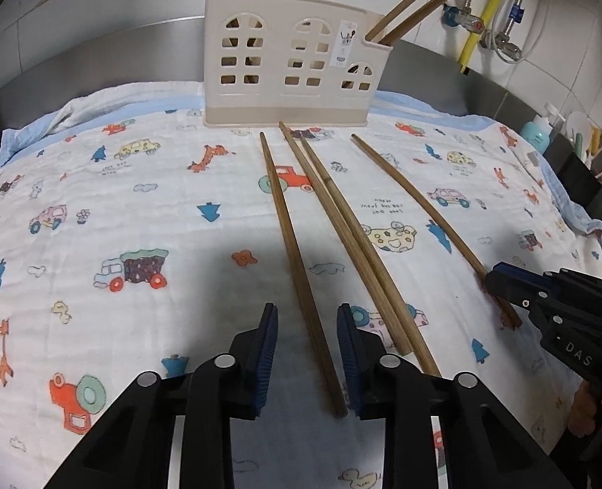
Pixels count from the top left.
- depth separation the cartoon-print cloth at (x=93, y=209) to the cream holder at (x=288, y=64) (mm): 50
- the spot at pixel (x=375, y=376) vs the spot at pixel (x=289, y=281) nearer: spot at pixel (x=375, y=376)
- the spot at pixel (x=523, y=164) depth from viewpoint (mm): 357
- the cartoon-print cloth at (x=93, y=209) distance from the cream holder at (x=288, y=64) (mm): 214
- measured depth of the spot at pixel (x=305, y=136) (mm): 249
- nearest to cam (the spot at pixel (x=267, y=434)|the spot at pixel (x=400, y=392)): spot at pixel (x=400, y=392)
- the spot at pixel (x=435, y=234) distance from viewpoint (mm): 192
